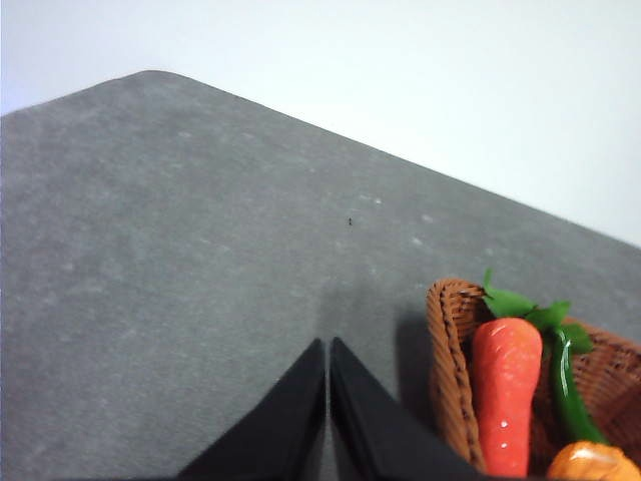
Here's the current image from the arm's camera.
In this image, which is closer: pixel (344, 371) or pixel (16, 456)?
It looks like pixel (344, 371) is nearer.
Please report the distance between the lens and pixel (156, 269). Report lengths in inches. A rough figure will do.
Looks like 13 in.
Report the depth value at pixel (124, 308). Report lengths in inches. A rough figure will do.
The depth is 11 in.
